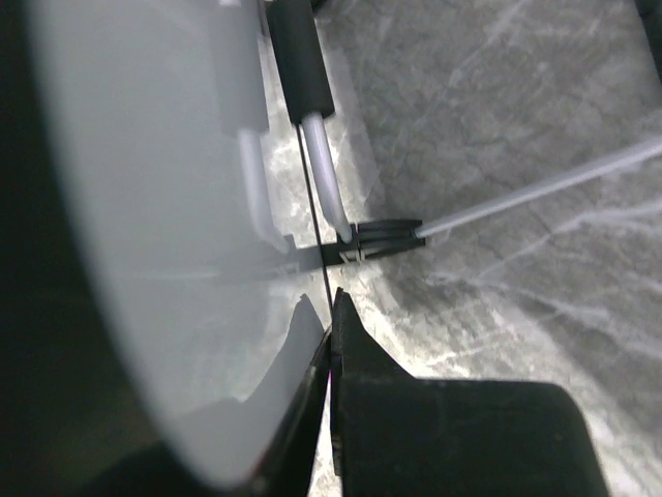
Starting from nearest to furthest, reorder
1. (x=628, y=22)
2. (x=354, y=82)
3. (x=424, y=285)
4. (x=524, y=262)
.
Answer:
(x=628, y=22)
(x=524, y=262)
(x=424, y=285)
(x=354, y=82)

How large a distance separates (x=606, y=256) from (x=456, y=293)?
0.210 feet

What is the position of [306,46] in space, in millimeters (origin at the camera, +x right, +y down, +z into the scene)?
(-10, -63, 127)

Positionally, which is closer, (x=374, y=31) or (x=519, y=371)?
(x=519, y=371)

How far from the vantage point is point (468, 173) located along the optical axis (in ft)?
0.56

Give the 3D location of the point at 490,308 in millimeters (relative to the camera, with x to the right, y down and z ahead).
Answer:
(64, 26, 170)

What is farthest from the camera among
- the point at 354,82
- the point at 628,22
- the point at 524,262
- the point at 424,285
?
the point at 354,82

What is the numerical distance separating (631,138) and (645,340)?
0.207ft

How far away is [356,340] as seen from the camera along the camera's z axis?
99 mm

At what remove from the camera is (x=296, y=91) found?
0.419ft

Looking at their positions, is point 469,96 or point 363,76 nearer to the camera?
point 469,96

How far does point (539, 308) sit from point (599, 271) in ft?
0.09

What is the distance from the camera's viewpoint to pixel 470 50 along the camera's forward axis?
0.16m

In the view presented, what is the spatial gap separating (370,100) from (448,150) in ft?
0.19

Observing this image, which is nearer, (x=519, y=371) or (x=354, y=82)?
(x=519, y=371)

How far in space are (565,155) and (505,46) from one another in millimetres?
48

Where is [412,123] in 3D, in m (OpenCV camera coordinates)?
(0.034, -0.058, 0.191)

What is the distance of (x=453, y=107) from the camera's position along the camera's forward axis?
17.2 centimetres

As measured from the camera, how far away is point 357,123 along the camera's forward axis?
0.22m

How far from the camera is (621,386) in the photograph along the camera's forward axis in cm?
13.4

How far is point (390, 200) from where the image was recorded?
209 mm

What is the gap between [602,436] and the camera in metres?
0.14

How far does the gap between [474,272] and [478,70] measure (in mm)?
82
